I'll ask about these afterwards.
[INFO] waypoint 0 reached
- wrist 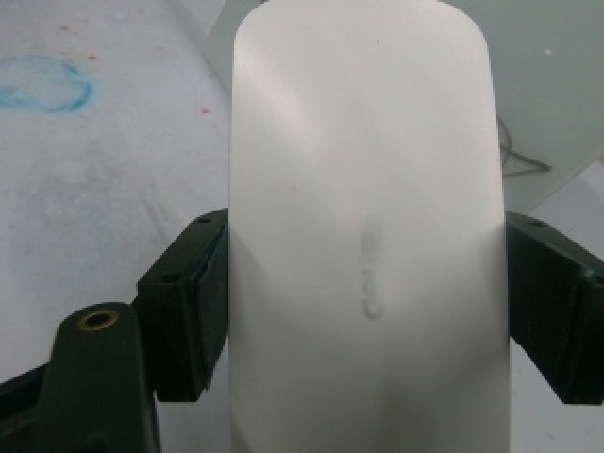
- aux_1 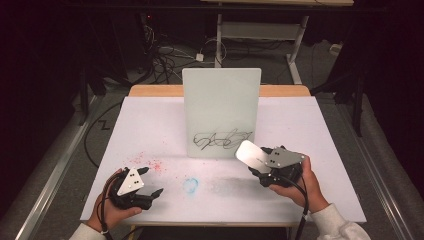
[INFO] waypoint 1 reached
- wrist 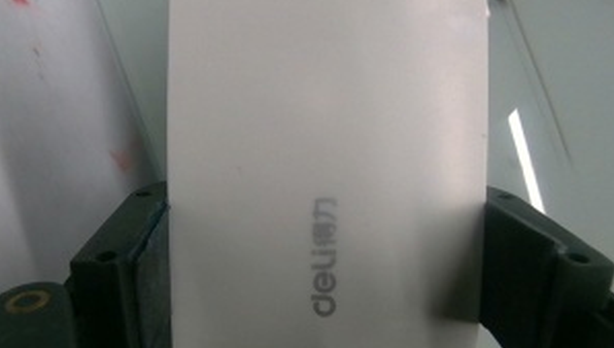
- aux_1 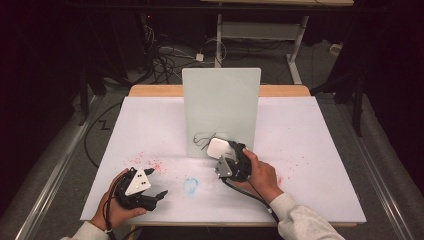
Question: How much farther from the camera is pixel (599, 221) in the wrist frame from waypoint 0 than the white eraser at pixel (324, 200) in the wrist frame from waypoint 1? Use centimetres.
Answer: 21.8

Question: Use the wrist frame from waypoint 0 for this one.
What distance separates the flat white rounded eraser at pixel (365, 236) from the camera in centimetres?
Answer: 8.3

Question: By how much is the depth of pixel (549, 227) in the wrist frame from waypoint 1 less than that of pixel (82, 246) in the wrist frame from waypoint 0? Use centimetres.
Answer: 10.6

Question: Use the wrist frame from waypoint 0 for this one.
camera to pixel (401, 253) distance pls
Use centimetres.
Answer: 8.2

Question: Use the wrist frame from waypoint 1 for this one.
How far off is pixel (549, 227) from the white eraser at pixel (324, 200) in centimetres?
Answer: 3.9

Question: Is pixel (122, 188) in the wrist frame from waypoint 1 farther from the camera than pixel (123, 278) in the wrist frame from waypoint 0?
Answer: No.

